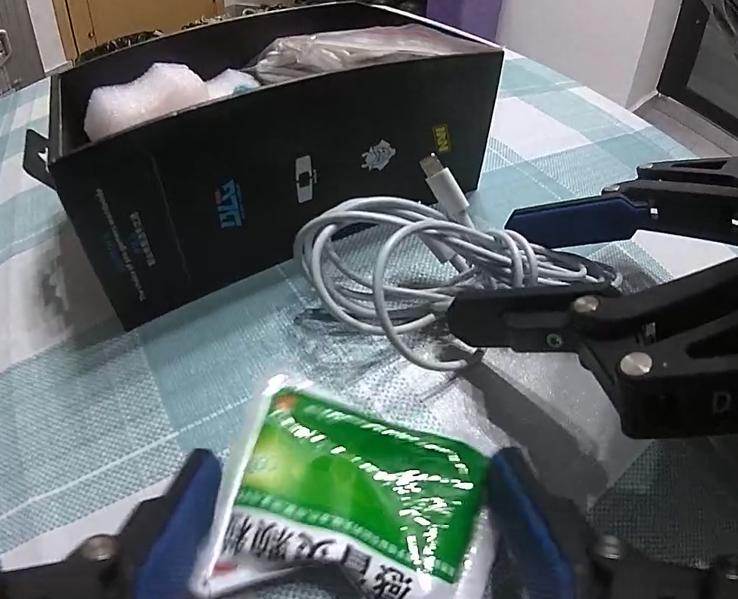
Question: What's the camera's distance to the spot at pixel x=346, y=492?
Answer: 10.3 cm.

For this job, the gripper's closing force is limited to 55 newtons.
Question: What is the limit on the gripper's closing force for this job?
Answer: 55 newtons

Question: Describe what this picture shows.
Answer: A gripper holds a green and white packet over a table with a checked cloth, where a black open box and a coiled pale cable sit near a second black gripper.

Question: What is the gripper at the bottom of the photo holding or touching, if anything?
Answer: It is holding a shiny green and white packet between its jaws.

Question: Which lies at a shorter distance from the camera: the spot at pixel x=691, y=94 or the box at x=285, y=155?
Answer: The box at x=285, y=155.

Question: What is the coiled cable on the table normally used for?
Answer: Charging or connecting devices

